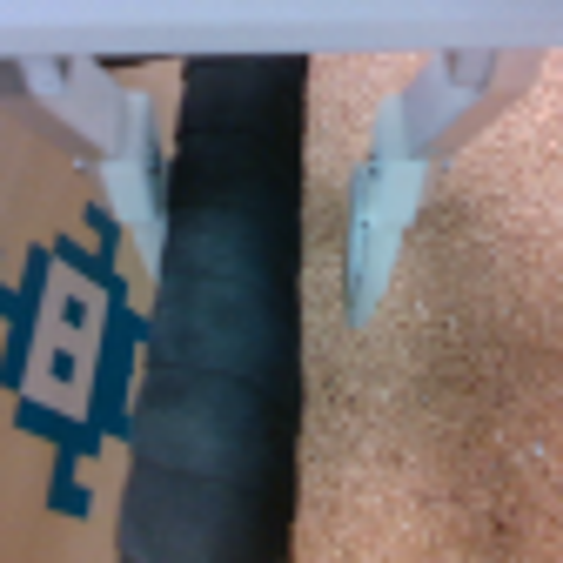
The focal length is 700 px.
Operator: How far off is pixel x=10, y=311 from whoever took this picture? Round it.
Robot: 20 centimeters
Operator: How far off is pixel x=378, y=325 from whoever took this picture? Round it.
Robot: 29 centimeters
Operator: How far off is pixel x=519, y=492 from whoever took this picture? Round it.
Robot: 24 centimeters
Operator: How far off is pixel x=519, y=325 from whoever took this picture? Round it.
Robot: 26 centimeters
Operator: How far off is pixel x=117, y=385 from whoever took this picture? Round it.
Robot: 23 centimeters
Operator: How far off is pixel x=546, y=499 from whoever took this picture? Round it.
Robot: 24 centimeters
